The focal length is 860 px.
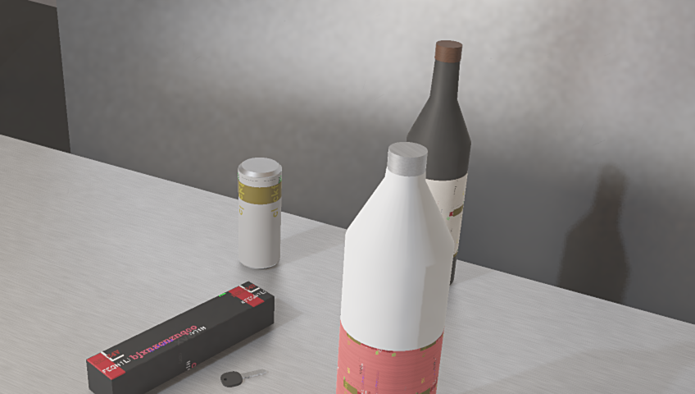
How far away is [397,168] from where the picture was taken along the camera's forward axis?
65.2cm

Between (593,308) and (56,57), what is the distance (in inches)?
152.18

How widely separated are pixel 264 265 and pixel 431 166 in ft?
0.824

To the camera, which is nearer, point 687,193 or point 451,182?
point 451,182

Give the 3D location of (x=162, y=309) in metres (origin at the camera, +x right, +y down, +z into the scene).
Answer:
(-0.213, 0.130, 0.994)

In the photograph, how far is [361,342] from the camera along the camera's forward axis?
2.283 feet

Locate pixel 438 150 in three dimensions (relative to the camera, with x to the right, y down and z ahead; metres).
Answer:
(0.104, -0.053, 0.978)

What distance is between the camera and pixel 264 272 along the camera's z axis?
108.0cm

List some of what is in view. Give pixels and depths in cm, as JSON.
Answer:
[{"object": "box", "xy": [181, 341], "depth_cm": 87.8}, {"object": "key", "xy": [238, 377], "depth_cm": 88.6}]

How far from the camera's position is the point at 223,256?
110.8 cm

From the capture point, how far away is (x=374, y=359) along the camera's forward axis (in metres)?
0.696

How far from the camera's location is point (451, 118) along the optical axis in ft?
3.208

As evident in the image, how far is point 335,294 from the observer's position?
1043 millimetres

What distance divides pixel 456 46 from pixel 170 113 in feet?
2.527

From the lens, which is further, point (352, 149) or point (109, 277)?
point (352, 149)

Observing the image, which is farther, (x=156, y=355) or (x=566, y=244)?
(x=566, y=244)

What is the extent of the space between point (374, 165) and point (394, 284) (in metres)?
0.783

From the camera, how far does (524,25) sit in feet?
4.054
